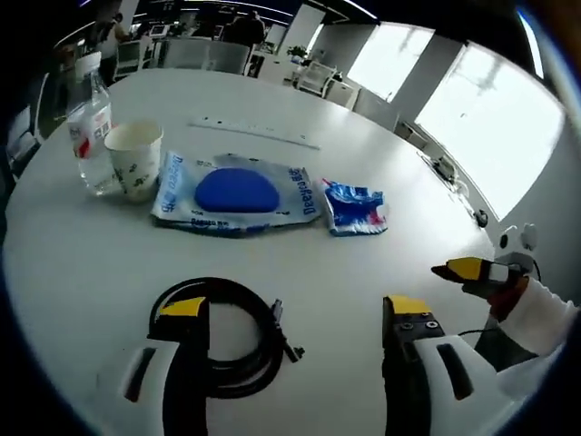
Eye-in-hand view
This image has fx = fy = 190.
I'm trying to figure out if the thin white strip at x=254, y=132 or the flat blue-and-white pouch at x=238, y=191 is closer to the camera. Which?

the flat blue-and-white pouch

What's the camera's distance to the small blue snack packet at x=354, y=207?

about 11.9 inches

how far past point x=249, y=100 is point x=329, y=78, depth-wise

about 81.7 inches

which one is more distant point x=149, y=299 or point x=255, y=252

point x=255, y=252

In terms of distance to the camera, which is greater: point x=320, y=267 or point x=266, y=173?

point x=266, y=173

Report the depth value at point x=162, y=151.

about 9.3 inches

